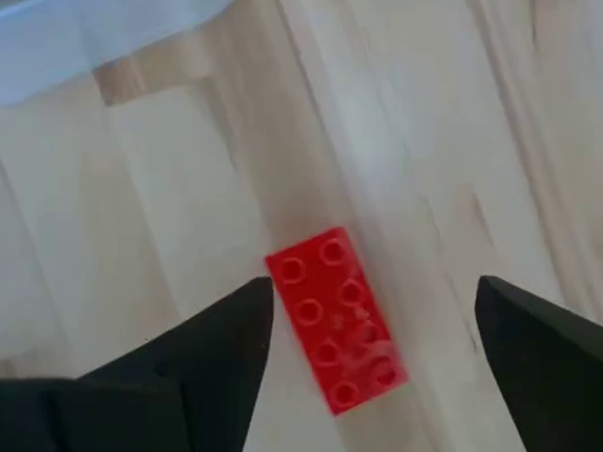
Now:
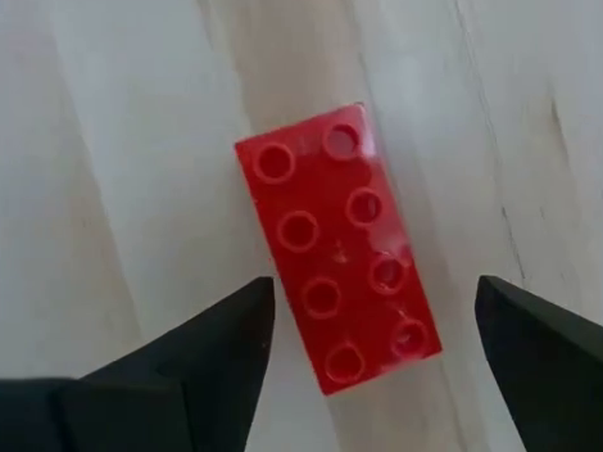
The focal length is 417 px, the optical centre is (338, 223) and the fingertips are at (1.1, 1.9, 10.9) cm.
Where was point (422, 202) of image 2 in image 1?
[391, 276]
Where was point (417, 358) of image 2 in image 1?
[393, 386]
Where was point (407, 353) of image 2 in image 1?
[385, 383]
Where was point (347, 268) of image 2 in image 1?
[341, 332]
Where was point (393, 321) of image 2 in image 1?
[373, 364]
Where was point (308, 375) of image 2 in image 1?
[320, 403]
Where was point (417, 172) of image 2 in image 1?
[386, 256]
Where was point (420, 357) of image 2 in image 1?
[394, 385]
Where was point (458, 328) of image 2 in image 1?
[419, 362]
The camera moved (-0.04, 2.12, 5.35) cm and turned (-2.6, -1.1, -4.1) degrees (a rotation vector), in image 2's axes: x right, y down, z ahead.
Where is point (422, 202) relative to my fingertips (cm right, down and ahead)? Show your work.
In image 1: (391, 276)
Lens distortion: small
Without the rotation = (391, 276) rotated by (2.6, 1.1, 4.1) degrees = (396, 261)
Parallax in y = 261 - 202 = 59 px
Pixels from centre = 261 - 223 = 38 px
Depth = (focal length * move down - pixels from centre * move ahead) / parallax = (417 * 2.12 - 38 * 5.35) / 59 = (884.04 - 203.3) / 59 = 680.74 / 59 = 11.5 cm
Right of the camera = (x - centre x) * depth / focal length = (422 - 338) * 11.5 / 417 = 2.3 cm
Down from the camera = (y - centre y) * depth / focal length = (202 - 223) * 11.5 / 417 = -0.6 cm
From the fingertips = (right, down, depth) - fingertips = (2.3, -0.6, 11.5) - (1.1, 1.9, 10.9) = (1.2, -2.5, 0.6) cm
Is that point where the fingertips would close? no
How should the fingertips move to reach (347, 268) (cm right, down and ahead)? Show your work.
In image 1: (341, 332)
Lens distortion: small
Without the rotation = (341, 332) rotated by (2.6, 1.1, 4.1) degrees = (342, 312)
Parallax in y = 312 - 268 = 44 px
Pixels from centre = 312 - 223 = 89 px
Depth = (focal length * move down - pixels from centre * move ahead) / parallax = (417 * 2.12 - 89 * 5.35) / 44 = (884.04 - 476.15) / 44 = 407.89 / 44 = 9.3 cm
Right of the camera = (x - centre x) * depth / focal length = (347 - 338) * 9.3 / 417 = 0.2 cm
Down from the camera = (y - centre y) * depth / focal length = (268 - 223) * 9.3 / 417 = 1.0 cm
From the fingertips = (right, down, depth) - fingertips = (0.2, 1.0, 9.3) - (1.1, 1.9, 10.9) = (-0.9, -0.9, -1.6) cm
Is that point where the fingertips would close? maybe
